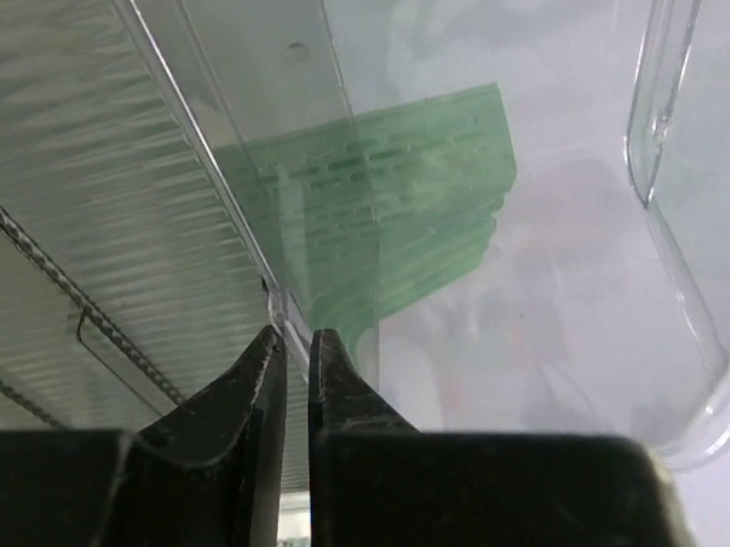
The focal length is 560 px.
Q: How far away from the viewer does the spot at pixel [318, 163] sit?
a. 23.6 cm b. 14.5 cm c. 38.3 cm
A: a
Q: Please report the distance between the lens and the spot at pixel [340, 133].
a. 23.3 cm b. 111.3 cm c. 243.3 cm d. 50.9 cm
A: a
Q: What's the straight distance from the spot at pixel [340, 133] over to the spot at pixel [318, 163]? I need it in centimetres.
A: 1.5 cm
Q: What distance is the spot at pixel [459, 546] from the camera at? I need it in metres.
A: 0.030 m
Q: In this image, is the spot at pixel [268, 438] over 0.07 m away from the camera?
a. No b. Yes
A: b
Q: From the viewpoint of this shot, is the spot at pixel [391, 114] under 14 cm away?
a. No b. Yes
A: a
